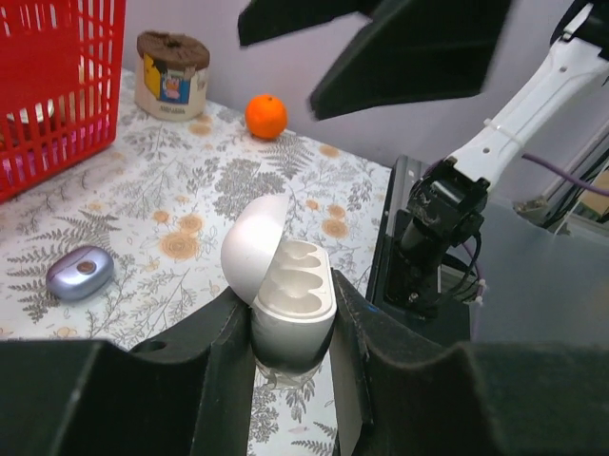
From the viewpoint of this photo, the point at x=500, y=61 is 0.62 meters away.
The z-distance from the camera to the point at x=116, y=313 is 0.37 meters.
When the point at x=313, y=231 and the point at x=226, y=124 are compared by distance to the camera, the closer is the point at x=313, y=231.
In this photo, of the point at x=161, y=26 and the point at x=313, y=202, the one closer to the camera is the point at x=313, y=202.
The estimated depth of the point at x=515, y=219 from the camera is 0.69 meters.
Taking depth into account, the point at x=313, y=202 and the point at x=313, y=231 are 0.07 meters apart.
